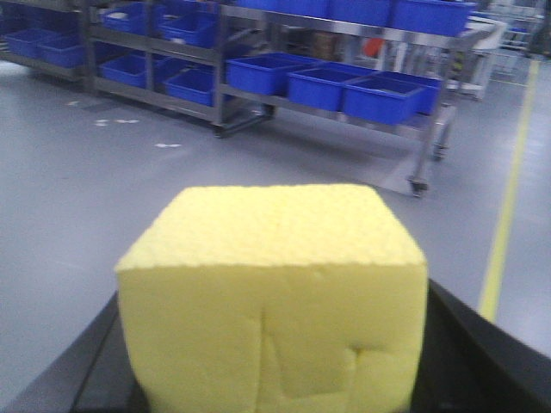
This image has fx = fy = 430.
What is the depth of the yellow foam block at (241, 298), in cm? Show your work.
Real size ~ 5.7 cm
Edge pixels: (118, 298), (426, 298)
Size in pixels = 426 - 118 = 308 px
Distance from the camera = focal length * real size / size in pixels = 430 * 5.7 / 308 = 8.0 cm
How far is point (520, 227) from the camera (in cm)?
214.6
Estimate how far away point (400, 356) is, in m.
0.084
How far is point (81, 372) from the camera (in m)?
0.081
